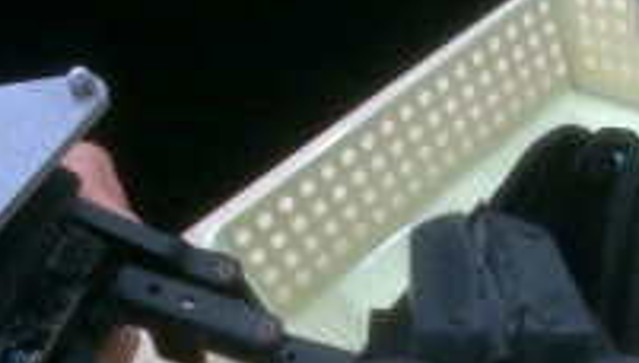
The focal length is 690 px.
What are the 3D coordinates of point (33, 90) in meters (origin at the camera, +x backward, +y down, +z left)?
(-0.163, -0.020, 0.062)

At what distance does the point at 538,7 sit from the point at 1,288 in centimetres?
35.8

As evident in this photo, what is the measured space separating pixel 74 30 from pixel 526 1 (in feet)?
2.286

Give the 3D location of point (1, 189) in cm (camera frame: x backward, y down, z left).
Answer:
(-15.1, 0.2, 6.4)

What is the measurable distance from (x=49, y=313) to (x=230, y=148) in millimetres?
955

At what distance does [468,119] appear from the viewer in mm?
430

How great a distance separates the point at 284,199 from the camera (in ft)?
1.270

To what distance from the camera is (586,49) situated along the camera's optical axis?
0.440m

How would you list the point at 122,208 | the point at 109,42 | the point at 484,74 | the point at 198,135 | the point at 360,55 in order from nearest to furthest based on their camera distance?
the point at 122,208
the point at 484,74
the point at 109,42
the point at 198,135
the point at 360,55

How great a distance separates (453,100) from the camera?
0.421 meters

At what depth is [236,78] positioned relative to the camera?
1.097 metres

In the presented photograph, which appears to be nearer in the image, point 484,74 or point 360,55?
point 484,74

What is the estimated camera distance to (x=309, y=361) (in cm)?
19.2

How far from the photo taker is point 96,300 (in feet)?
0.657

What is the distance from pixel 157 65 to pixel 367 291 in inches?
27.85

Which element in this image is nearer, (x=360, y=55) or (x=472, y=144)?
(x=472, y=144)

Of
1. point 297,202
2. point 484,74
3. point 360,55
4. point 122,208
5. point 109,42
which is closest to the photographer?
point 122,208

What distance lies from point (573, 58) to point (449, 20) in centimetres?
84.6

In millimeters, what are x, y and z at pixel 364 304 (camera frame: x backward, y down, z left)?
(-399, 71, -27)

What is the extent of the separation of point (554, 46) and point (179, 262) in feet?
1.079

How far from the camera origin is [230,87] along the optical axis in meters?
1.099

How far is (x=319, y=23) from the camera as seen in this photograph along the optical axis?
1.139 m

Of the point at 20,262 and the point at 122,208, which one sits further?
the point at 122,208
